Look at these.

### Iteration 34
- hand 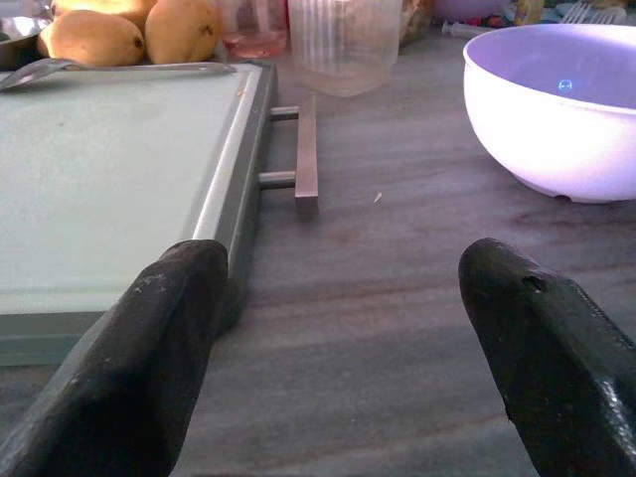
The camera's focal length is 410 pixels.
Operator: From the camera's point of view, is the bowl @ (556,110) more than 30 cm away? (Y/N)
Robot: N.

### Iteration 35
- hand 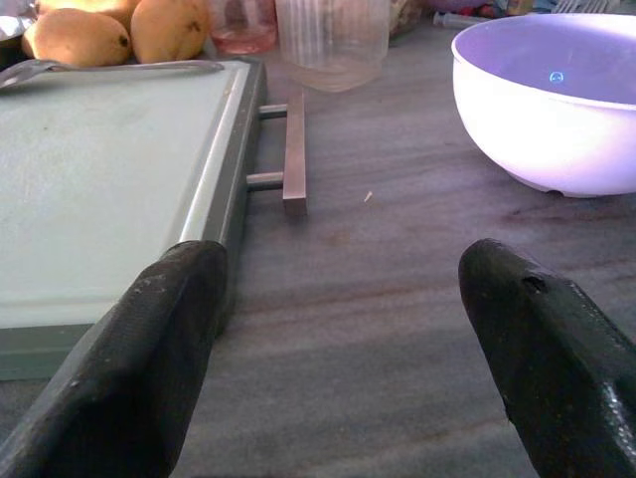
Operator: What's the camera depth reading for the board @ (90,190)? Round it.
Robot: Looking through the camera, the board @ (90,190) is about 20 cm away.

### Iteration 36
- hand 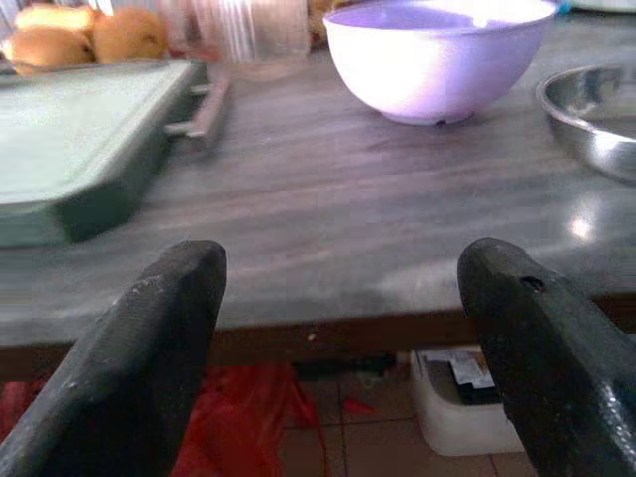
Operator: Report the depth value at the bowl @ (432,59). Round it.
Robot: The bowl @ (432,59) has a depth from the camera of 21 cm.
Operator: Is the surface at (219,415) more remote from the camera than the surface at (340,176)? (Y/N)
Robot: Y.
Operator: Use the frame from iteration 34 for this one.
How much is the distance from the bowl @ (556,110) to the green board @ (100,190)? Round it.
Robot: distance from the bowl @ (556,110) to the green board @ (100,190) is roughly 21 cm
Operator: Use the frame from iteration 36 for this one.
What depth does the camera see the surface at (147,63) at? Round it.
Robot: The surface at (147,63) is at a depth of 38 cm.
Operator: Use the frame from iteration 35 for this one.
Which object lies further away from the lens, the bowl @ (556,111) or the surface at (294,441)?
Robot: From the camera's viewpoint, the farther of the bowl @ (556,111) and the surface at (294,441) is the bowl @ (556,111).
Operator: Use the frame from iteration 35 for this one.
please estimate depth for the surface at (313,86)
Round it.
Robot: The estimated depth of the surface at (313,86) from the camera is 33 cm.
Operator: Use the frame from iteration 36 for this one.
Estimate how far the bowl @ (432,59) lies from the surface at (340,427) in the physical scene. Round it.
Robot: The distance of the surface at (340,427) from the bowl @ (432,59) is about 79 cm.
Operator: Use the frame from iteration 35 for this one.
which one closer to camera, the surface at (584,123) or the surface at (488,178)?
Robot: Of the surface at (488,178) and the surface at (584,123), the one nearer the lens is the surface at (584,123).
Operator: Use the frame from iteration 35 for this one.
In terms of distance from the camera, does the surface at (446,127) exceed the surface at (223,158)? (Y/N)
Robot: Y.
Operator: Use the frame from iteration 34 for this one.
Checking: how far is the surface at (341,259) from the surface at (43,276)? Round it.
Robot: A string stretched from the surface at (341,259) to the surface at (43,276) would measure 12 cm.
